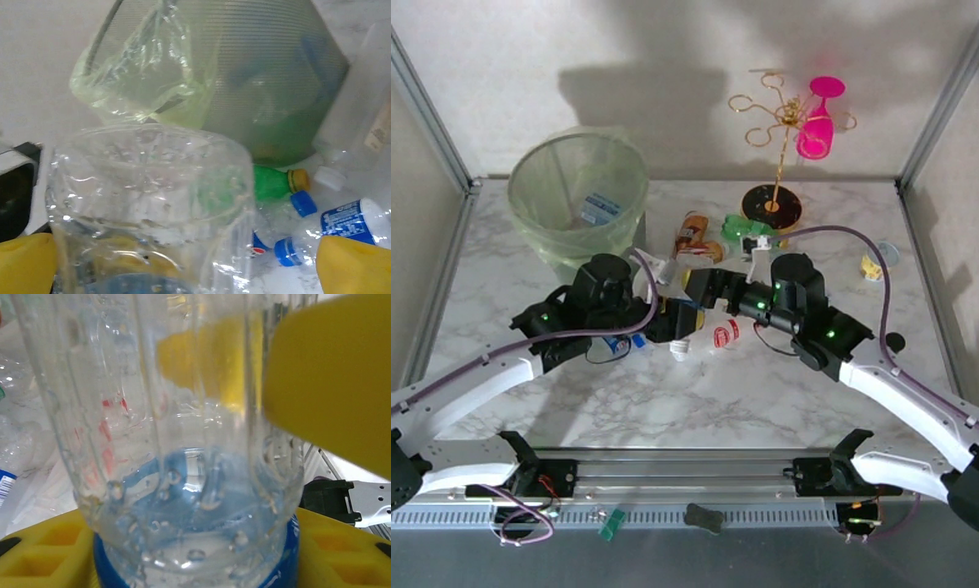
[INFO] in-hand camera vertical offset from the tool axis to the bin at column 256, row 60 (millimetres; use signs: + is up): 31
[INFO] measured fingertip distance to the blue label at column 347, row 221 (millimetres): 223
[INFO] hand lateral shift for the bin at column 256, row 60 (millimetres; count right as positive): 65
